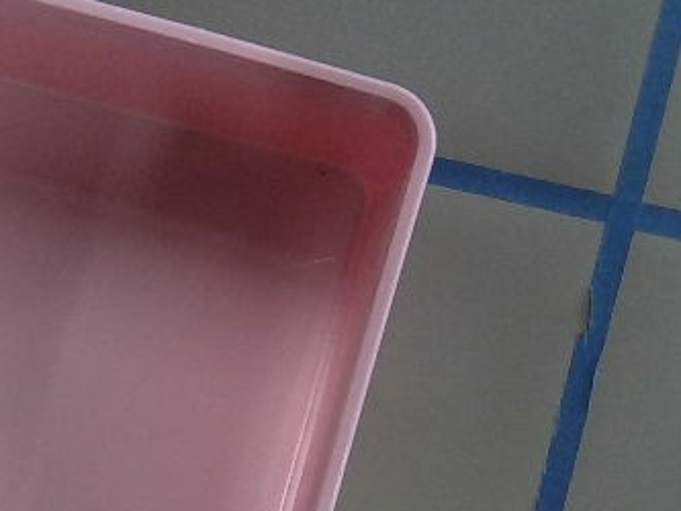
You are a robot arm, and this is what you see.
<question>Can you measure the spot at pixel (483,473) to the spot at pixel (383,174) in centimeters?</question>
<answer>11.6</answer>
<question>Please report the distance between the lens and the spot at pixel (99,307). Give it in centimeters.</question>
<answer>34.1</answer>
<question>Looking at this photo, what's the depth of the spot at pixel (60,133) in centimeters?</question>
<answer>34.2</answer>
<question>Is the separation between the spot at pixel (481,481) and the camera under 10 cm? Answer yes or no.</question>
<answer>No.</answer>
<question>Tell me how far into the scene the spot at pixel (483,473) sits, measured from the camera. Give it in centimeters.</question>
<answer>34.4</answer>
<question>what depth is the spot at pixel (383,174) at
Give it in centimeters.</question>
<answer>31.4</answer>
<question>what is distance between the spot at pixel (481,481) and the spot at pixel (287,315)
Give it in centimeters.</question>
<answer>9.3</answer>
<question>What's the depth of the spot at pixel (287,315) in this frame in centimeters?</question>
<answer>34.2</answer>
